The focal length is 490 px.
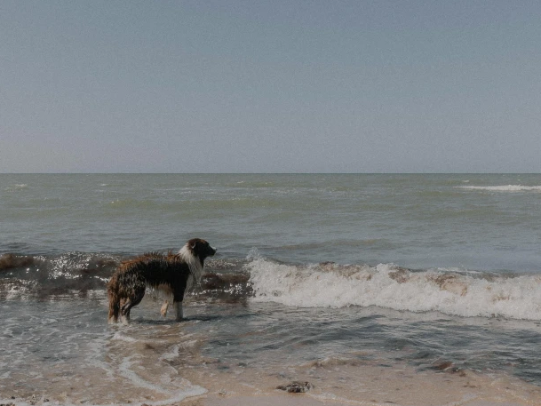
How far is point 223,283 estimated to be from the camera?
10643mm

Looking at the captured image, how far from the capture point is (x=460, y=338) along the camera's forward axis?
6770 millimetres

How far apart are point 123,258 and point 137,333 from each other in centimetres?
489

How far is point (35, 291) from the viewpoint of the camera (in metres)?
10.7

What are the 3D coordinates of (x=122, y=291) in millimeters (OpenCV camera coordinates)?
(-2370, 1420, 7869)

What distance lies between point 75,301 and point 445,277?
7435 millimetres

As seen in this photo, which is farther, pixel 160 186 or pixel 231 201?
pixel 160 186

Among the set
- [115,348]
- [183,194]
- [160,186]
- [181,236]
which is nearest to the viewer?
[115,348]

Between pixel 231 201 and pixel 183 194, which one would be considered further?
pixel 183 194

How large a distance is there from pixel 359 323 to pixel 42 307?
19.3 ft

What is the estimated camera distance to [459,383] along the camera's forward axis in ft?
16.7

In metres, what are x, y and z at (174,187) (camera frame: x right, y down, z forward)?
(-11.76, -1.85, 60.03)

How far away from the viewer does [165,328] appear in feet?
25.4

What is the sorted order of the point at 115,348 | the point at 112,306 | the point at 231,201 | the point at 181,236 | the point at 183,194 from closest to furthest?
the point at 115,348 < the point at 112,306 < the point at 181,236 < the point at 231,201 < the point at 183,194

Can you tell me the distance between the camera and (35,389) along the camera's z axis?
5.11 meters

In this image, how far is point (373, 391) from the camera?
16.1ft

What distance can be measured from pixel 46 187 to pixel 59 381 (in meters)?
57.0

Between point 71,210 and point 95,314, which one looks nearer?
point 95,314

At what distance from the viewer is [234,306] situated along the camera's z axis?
30.9 ft

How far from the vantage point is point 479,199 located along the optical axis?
3499 cm

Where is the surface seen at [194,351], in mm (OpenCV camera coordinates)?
(-989, 1946, 6449)

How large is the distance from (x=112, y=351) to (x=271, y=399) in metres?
2.67

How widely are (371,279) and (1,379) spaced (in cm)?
692
